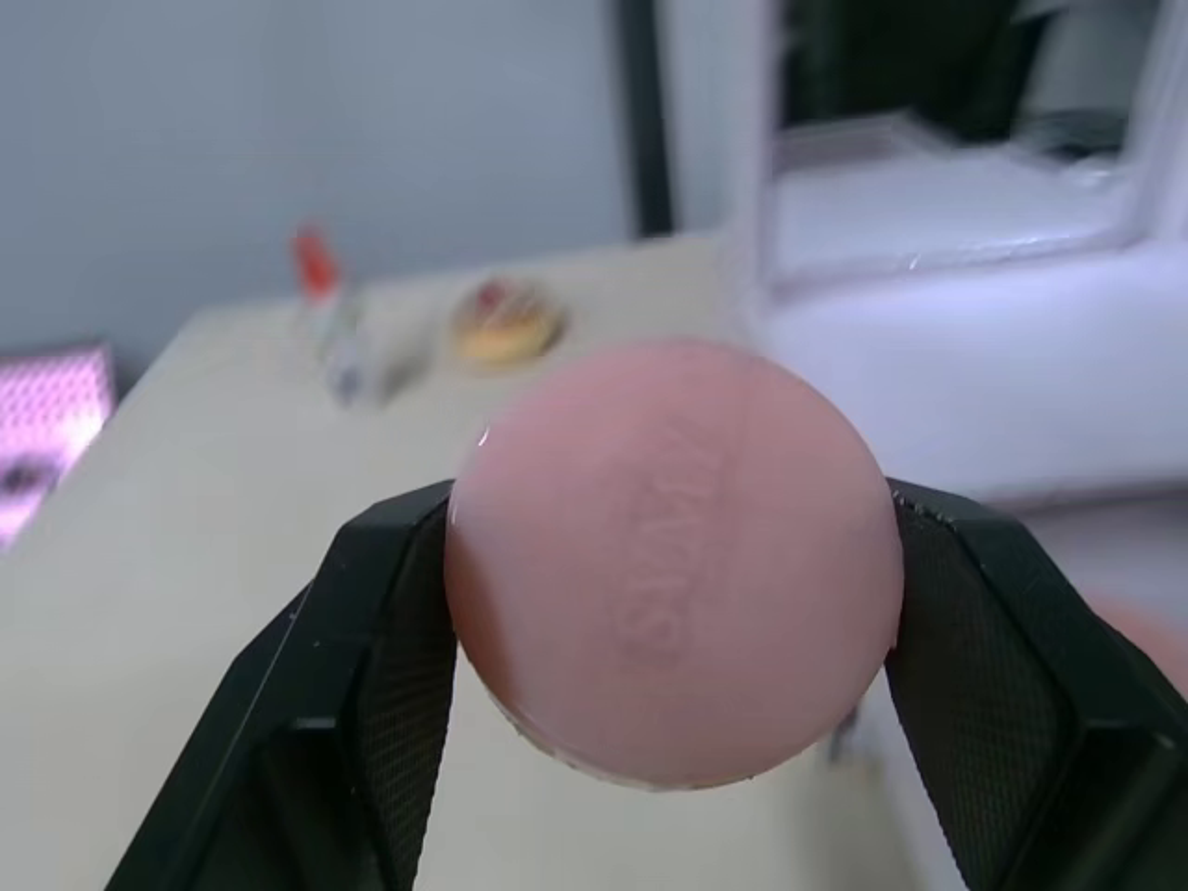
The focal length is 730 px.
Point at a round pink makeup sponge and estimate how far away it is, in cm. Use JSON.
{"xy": [674, 557], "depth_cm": 8.5}
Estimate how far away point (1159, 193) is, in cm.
26.7
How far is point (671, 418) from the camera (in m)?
0.09
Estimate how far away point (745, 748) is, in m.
0.08
